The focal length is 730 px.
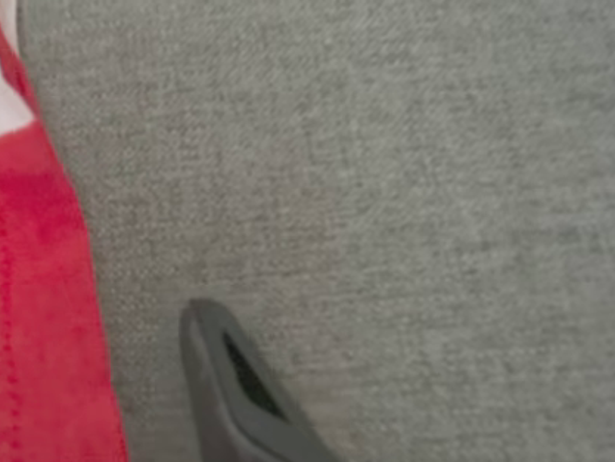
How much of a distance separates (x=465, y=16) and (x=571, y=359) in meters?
0.048

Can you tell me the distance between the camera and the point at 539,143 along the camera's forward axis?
10.8 centimetres

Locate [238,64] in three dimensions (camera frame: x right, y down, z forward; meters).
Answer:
(-0.010, -0.024, 0.109)

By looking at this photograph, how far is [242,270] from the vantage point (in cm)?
9.9

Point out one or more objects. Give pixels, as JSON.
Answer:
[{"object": "stitched hem", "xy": [6, 288]}]

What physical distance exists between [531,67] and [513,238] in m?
0.024

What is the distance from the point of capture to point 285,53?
0.110 meters

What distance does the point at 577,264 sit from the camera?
0.103m

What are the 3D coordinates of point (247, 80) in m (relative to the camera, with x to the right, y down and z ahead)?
(-0.009, -0.021, 0.108)

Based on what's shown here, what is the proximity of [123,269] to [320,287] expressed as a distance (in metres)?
0.026

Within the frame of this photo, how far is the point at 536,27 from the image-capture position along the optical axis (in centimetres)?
11.3

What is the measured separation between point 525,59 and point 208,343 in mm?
57

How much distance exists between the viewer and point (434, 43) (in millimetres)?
112

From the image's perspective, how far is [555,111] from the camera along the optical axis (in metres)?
0.110

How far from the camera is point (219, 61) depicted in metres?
0.109
